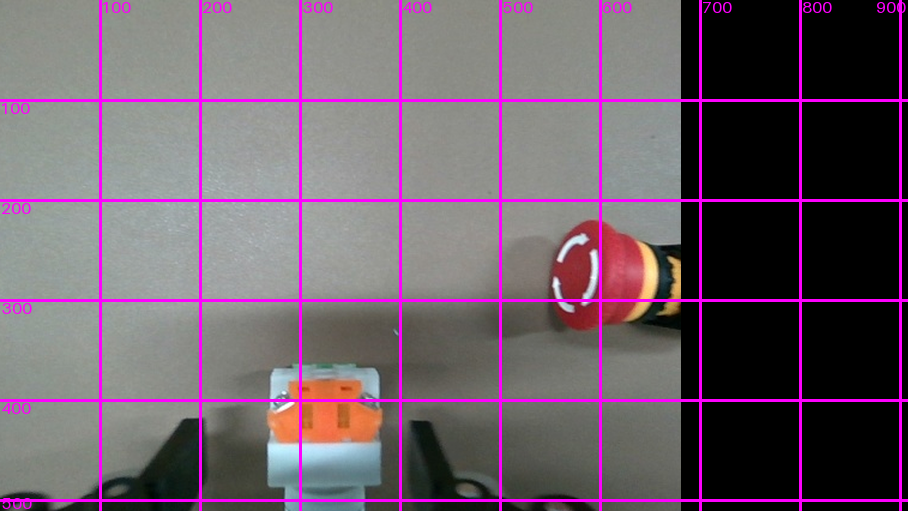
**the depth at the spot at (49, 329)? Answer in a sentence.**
The image puts the spot at (49, 329) at a depth of 17.2 cm.

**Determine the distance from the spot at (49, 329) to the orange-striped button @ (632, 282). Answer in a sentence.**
Going straight from the spot at (49, 329) to the orange-striped button @ (632, 282) covers 20.5 cm.

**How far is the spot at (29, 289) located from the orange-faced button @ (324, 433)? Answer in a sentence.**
The distance from the spot at (29, 289) to the orange-faced button @ (324, 433) is 12.3 cm.

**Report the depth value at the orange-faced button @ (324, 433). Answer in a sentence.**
Along the camera's viewing axis, the orange-faced button @ (324, 433) is 14.7 cm out.

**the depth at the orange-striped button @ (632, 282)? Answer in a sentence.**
Measured from the camera, the orange-striped button @ (632, 282) is 14.8 cm away.

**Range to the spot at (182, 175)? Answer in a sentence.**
The estimated depth of the spot at (182, 175) from the camera is 17.5 cm.

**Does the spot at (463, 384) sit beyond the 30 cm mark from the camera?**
No

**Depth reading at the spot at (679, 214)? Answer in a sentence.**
The range from the camera to the spot at (679, 214) is 18.2 cm.

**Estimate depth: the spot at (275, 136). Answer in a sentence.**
From where the picture was taken, the spot at (275, 136) is about 17.7 cm away.

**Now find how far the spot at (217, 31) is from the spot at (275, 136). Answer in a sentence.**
The distance from the spot at (275, 136) to the spot at (217, 31) is 4.6 cm.

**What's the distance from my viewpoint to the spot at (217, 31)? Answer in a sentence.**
Looking through the camera, the spot at (217, 31) is about 17.8 cm away.

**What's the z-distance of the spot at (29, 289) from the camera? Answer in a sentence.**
Judging by eye, the spot at (29, 289) is 17.2 cm from the camera.

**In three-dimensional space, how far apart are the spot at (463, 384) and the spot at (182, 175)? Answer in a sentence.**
Measured in 3D, the distance from the spot at (463, 384) to the spot at (182, 175) is 13.3 cm.

